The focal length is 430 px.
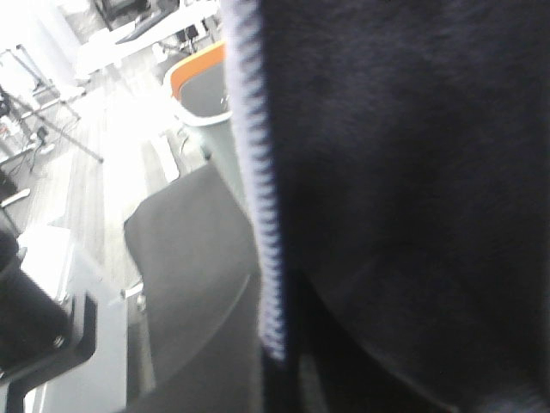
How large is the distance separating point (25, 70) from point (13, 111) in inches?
36.91

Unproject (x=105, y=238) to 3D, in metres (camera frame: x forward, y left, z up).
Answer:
(2.085, 0.819, -0.227)

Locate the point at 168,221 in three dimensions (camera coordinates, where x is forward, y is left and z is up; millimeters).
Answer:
(656, 163, -46)

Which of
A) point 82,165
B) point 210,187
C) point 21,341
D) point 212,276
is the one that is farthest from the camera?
point 82,165

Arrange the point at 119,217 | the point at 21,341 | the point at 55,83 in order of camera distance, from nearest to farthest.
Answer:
the point at 21,341 < the point at 119,217 < the point at 55,83

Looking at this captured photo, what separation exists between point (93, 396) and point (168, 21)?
167.5cm

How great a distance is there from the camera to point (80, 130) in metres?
3.513

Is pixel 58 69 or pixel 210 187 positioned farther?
pixel 58 69

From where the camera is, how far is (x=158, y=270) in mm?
571

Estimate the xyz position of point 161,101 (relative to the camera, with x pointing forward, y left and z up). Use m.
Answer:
(3.304, 0.867, 0.686)

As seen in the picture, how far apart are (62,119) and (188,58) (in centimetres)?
381.7

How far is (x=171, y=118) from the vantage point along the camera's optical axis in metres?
2.978

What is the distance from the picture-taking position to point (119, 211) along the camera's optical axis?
7.364ft

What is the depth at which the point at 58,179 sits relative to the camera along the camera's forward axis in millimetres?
2880

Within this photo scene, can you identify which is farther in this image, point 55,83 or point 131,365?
point 55,83

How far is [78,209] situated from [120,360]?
4.562 feet

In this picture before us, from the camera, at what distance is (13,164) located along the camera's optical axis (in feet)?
11.299

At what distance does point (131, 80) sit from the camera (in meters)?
4.099

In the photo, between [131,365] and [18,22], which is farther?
[18,22]

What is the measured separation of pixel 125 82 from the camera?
221.4 cm

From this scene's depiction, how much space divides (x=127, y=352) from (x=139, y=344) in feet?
0.141

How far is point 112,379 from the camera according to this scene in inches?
46.63

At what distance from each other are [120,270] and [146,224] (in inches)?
50.92
